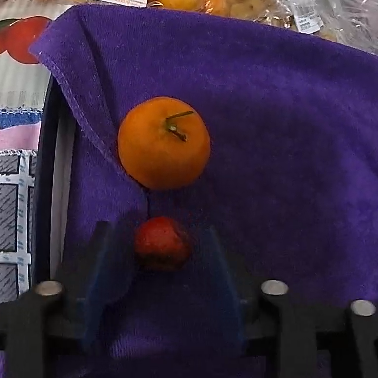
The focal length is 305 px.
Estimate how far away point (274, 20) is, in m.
0.210
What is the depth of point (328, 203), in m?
0.166
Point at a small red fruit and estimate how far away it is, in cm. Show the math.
Pixel: (162, 244)
Opposite edges: (135, 241), (188, 241)
Span in the image = 188 - 135 = 53 px
True span ≈ 2.2 cm
Depth = focal length × true span / span in the image = 305 × 2.2 / 53 = 12.7 cm
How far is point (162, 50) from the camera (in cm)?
17.6
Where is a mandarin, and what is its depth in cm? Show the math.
Pixel: (164, 142)
Opposite edges: (148, 100), (177, 187)
Span in the image = √((177 - 148)² + (187 - 100)²) = 92 px
True span ≈ 4.1 cm
Depth = focal length × true span / span in the image = 305 × 4.1 / 92 = 13.6 cm
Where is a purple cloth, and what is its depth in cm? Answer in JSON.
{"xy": [290, 117], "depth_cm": 19.0}
